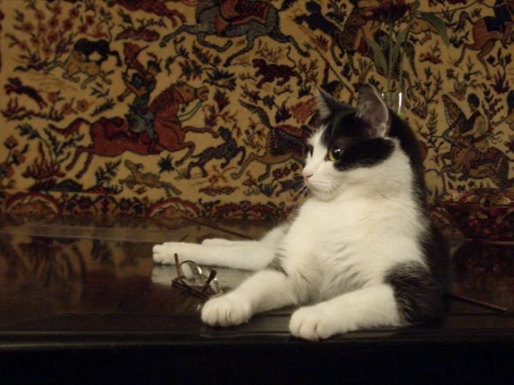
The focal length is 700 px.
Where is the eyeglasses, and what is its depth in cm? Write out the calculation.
Position in the image: (196, 279)
Edges: (175, 267), (221, 293)
Size in the image = sqrt((221 - 175)^2 + (293 - 267)^2) = 53 px
Real size ≈ 6.0 cm
Depth = focal length * real size / size in the image = 700 * 6.0 / 53 = 79.2 cm
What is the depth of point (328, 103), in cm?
89.8
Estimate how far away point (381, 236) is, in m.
0.765
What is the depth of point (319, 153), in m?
0.843
